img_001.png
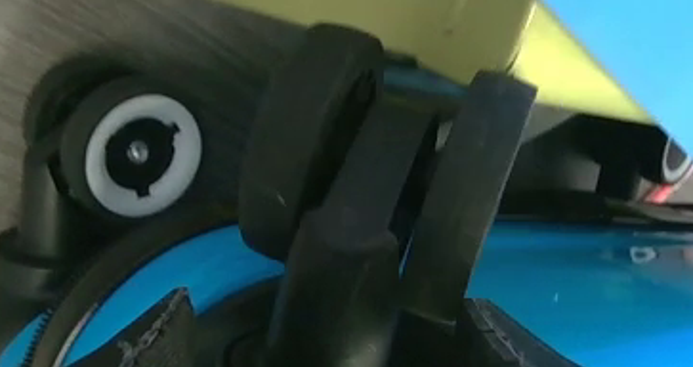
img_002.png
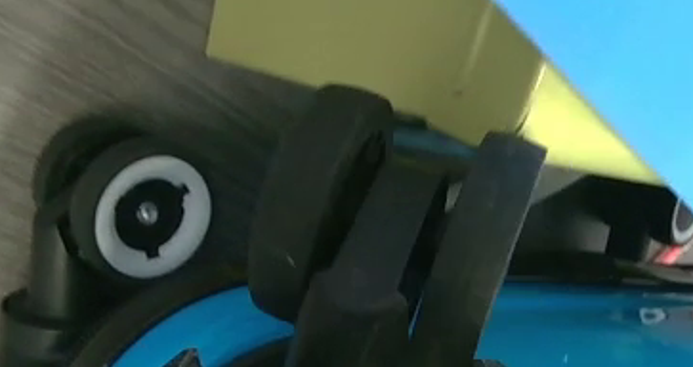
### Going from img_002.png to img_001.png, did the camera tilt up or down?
down

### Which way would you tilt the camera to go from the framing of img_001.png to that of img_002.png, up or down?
up

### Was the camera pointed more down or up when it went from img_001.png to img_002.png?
up

